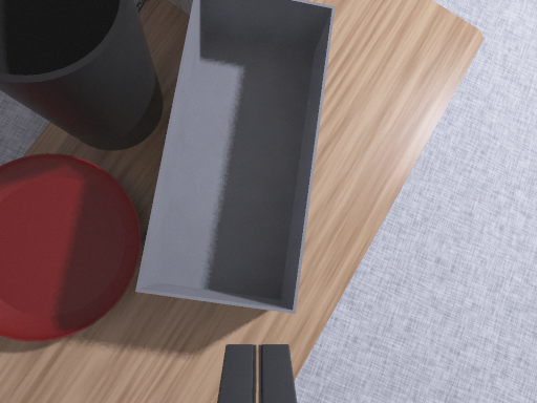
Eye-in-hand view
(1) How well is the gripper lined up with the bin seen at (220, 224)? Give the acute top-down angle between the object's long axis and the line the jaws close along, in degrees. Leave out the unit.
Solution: 82
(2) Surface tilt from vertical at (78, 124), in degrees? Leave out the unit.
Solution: 3
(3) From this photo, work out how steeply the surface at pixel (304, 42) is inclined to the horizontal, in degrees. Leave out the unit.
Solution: 90
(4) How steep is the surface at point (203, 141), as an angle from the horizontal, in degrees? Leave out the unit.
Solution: 0
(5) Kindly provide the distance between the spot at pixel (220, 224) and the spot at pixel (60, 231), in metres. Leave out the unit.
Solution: 0.12
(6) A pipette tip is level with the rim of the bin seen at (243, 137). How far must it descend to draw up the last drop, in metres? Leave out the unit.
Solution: 0.06
